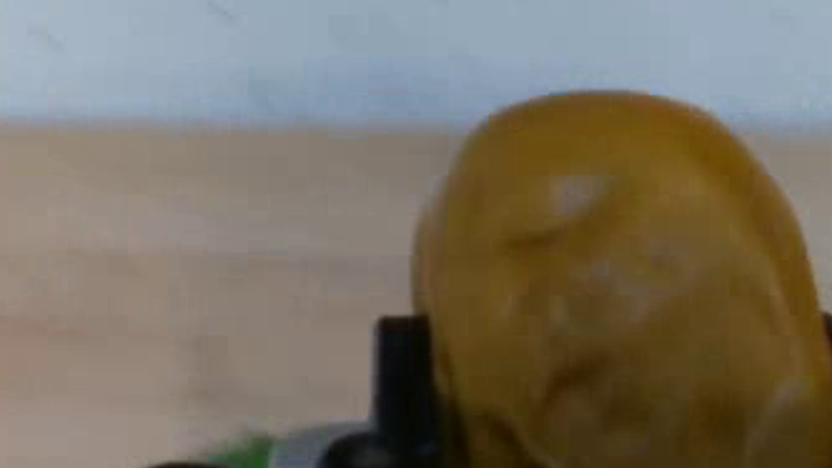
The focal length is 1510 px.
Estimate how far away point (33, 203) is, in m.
0.485
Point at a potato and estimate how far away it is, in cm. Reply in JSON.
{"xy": [630, 371], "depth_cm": 14.9}
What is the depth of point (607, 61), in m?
0.476
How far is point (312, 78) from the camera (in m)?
0.497
